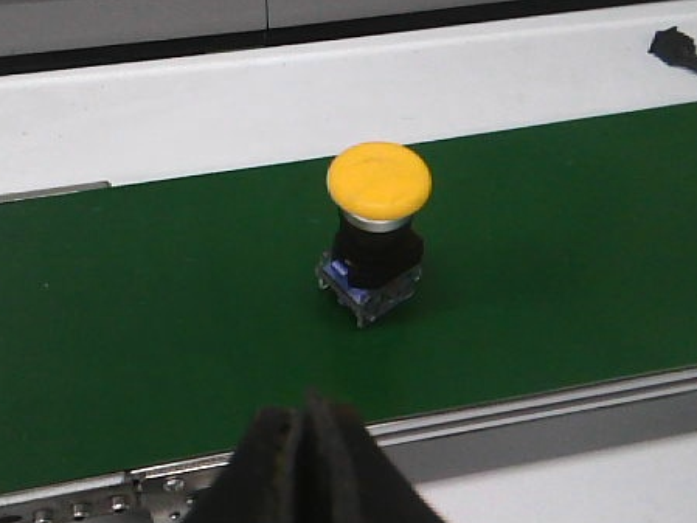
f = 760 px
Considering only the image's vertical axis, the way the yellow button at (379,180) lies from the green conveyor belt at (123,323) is up.
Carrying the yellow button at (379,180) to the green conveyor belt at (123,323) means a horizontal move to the left in the frame.
